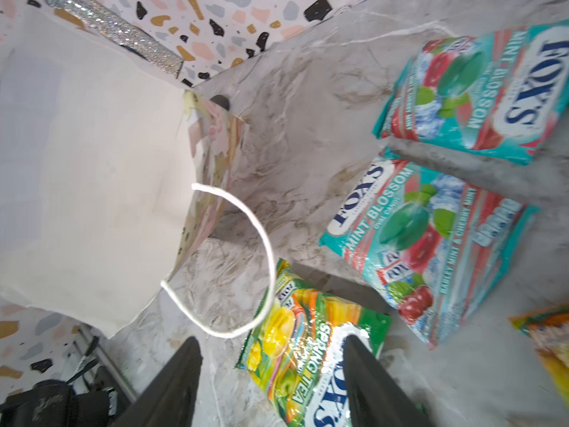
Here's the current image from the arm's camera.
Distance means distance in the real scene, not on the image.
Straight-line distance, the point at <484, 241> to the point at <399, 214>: 66 mm.
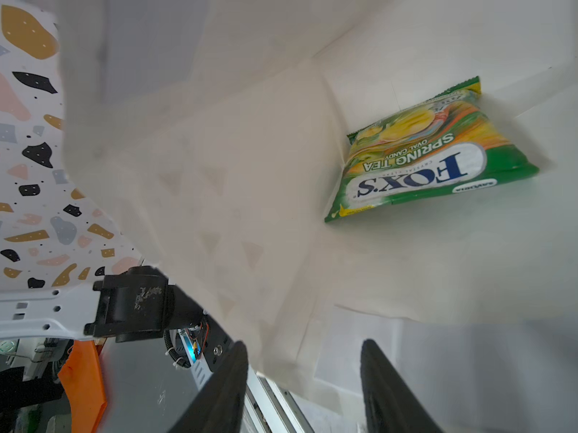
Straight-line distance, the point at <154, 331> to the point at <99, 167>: 309 mm.
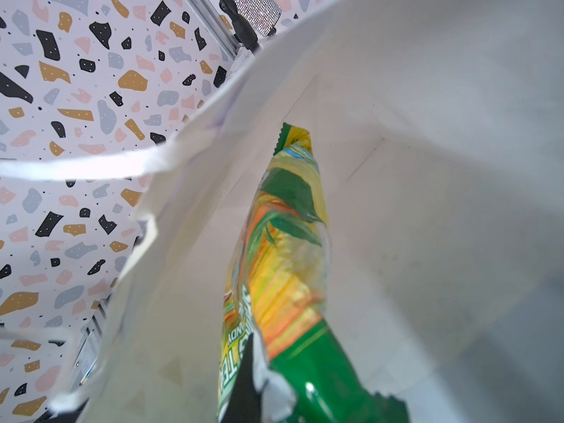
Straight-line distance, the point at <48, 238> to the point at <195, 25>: 584 mm.
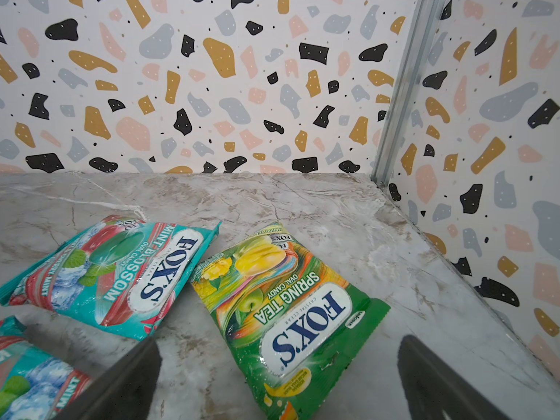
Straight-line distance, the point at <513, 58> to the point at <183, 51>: 457 mm.
